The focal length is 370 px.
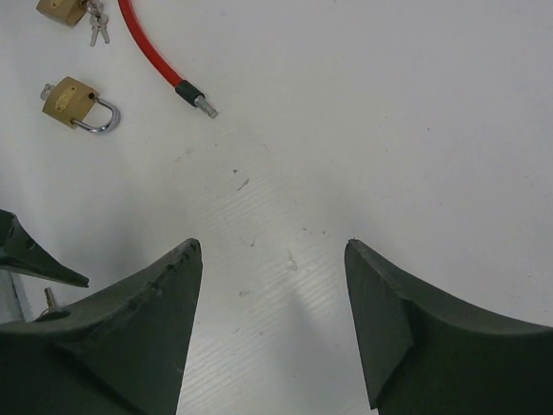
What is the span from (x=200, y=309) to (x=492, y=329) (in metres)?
0.286

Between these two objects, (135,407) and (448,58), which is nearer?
(135,407)

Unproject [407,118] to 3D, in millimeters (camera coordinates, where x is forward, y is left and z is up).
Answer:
(334, -119, 81)

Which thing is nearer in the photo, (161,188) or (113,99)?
(161,188)

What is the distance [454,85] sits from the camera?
335mm

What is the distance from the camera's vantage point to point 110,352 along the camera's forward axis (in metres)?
0.068

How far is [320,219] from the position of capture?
1.059ft

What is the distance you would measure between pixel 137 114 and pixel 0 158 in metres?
0.162

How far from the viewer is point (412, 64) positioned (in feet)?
1.141

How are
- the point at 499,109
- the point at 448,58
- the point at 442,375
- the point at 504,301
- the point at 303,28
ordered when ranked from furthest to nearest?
1. the point at 303,28
2. the point at 448,58
3. the point at 499,109
4. the point at 504,301
5. the point at 442,375

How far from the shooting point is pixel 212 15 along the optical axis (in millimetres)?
404

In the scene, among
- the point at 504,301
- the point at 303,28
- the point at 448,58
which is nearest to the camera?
the point at 504,301

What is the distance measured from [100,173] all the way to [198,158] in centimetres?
10.4

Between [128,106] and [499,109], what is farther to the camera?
[128,106]

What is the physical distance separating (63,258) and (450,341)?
1.234 feet

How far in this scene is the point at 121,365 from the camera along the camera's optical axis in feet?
0.238

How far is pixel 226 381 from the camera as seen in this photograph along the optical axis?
0.985 ft

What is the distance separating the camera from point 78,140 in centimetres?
38.8

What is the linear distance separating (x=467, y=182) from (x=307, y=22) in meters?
0.225

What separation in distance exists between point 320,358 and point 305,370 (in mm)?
15

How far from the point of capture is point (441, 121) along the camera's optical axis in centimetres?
32.8

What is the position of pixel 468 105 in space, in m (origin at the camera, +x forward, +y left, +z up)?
(0.328, -0.172, 0.092)

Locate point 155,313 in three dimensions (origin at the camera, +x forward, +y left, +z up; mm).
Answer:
(92, 30, -26)
